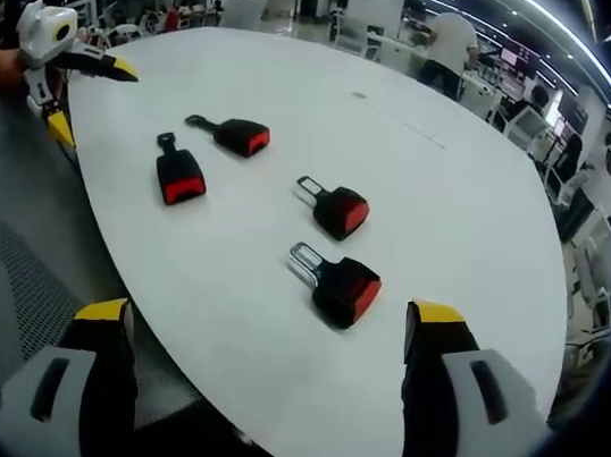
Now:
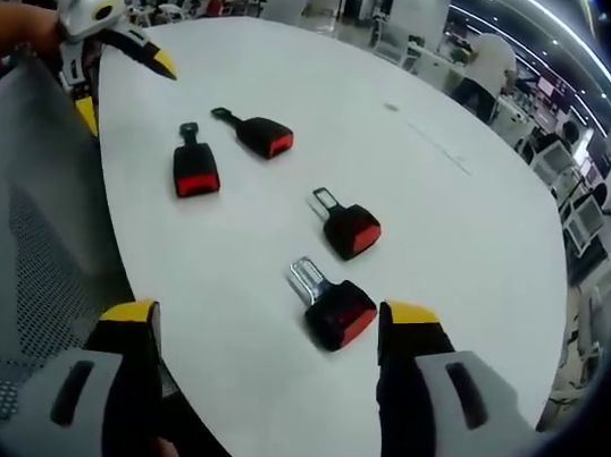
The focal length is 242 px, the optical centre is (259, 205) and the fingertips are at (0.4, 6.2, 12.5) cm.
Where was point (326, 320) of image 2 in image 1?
[334, 298]
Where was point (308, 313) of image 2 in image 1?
[314, 295]
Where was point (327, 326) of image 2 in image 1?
[337, 303]
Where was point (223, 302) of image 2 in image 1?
[228, 298]
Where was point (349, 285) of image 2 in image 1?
[348, 261]
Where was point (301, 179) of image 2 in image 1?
[283, 171]
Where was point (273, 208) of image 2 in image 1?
[260, 201]
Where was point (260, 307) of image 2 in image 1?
[266, 297]
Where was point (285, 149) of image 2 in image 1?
[263, 145]
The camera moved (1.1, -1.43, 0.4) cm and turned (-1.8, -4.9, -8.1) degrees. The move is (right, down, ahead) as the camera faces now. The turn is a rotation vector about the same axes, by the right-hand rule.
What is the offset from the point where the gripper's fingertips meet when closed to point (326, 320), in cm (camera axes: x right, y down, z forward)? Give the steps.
Match in image 1: (334, 298)
Lens distortion: too large to triangulate
Estimated depth ≈ 17.6 cm
Right of the camera ≈ 5.4 cm
Down from the camera ≈ 9.4 cm
From the fingertips = (right, down, depth) − fingertips = (5.4, 9.4, 17.6) − (0.4, 6.2, 12.5) = (5.0, 3.2, 5.1) cm
If I closed now, would that point be between the fingertips? no
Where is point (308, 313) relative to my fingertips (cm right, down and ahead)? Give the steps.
Match in image 1: (314, 295)
Lens distortion: too large to triangulate
Estimated depth ≈ 19.0 cm
Right of the camera ≈ 4.2 cm
Down from the camera ≈ 9.4 cm
From the fingertips = (right, down, depth) − fingertips = (4.2, 9.4, 19.0) − (0.4, 6.2, 12.5) = (3.8, 3.2, 6.5) cm
If I closed now, would that point be between the fingertips? no
